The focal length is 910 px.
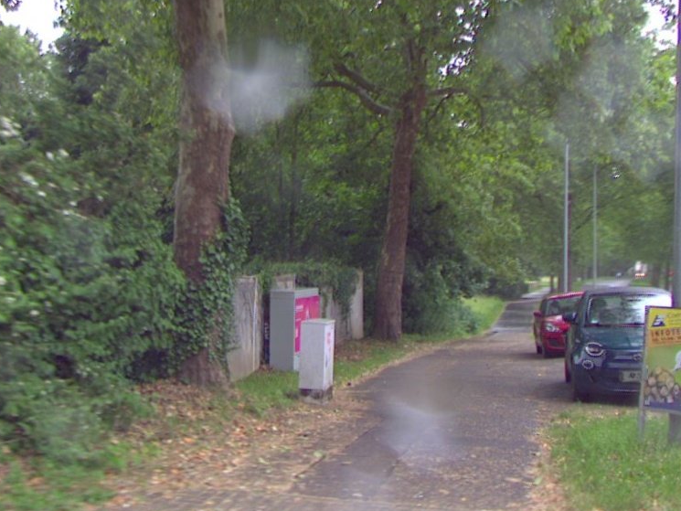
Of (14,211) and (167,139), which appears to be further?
(167,139)

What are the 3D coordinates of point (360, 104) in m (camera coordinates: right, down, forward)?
(0.58, -4.95, 31.58)

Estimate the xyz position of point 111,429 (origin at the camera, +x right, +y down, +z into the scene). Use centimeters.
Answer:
(-206, 150, 789)

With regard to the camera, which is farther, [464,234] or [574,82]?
[464,234]

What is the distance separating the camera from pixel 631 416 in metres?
9.62

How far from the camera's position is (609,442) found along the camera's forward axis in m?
7.90

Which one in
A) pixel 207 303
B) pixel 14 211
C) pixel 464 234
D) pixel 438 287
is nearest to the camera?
pixel 14 211

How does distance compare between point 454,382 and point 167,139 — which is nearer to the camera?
point 167,139

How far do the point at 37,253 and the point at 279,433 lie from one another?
302 centimetres

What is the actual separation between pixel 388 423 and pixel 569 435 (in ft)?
5.97

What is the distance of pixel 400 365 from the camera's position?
733 inches

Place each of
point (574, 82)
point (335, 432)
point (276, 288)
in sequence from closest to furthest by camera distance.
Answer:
point (335, 432), point (276, 288), point (574, 82)

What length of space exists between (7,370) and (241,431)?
2534 mm

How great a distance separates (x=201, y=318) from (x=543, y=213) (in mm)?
59033

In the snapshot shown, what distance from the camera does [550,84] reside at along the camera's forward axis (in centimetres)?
2434

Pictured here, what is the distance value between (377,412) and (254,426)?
208 centimetres

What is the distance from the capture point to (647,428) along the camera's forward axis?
8.24 m

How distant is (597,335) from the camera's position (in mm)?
12904

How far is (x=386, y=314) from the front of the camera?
25.3 m

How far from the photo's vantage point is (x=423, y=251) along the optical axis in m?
36.3

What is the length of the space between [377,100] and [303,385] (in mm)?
15620

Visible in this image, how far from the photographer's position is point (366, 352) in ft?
74.7

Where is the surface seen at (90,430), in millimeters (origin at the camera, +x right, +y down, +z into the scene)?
(-2088, 1405, 7341)
